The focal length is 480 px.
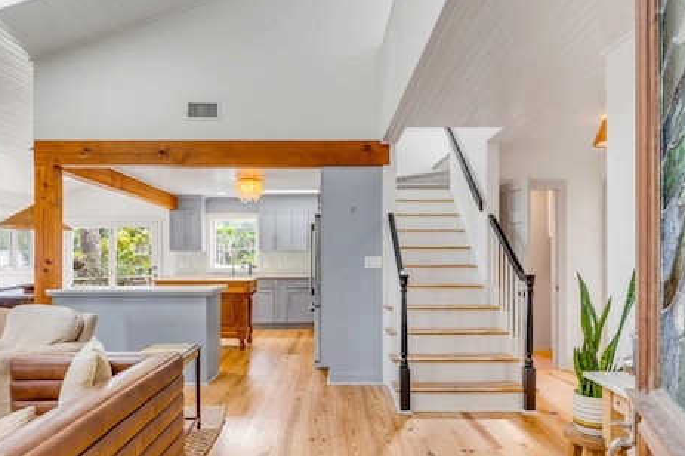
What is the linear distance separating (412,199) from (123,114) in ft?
10.8

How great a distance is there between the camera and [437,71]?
3.06 metres

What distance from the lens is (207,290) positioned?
4.66 meters

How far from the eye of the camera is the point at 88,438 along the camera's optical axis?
5.00 feet

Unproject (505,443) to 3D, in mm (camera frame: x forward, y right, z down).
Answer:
(3113, 1064, 1414)

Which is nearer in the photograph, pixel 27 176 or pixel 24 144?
pixel 24 144

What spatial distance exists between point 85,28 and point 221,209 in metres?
4.52

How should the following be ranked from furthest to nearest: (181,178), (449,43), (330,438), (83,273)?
(83,273) → (181,178) → (330,438) → (449,43)

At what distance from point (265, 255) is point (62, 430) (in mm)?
7289

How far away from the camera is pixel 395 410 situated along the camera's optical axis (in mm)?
3751

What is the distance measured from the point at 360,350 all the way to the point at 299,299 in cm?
345

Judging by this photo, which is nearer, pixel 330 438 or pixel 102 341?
pixel 330 438

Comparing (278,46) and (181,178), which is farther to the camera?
(181,178)

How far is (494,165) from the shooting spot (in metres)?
4.98

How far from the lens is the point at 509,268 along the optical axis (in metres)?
4.37

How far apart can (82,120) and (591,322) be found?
4594 millimetres

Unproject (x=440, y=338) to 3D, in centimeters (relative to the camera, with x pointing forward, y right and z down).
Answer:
(414, 84, 96)

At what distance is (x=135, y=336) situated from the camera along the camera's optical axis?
4584 mm

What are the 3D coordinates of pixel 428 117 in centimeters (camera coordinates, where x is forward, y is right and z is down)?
(407, 70, -89)

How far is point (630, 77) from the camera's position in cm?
284

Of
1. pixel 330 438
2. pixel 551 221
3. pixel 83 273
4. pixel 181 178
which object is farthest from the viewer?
pixel 83 273

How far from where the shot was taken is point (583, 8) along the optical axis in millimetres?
2506

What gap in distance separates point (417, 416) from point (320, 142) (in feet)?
8.70
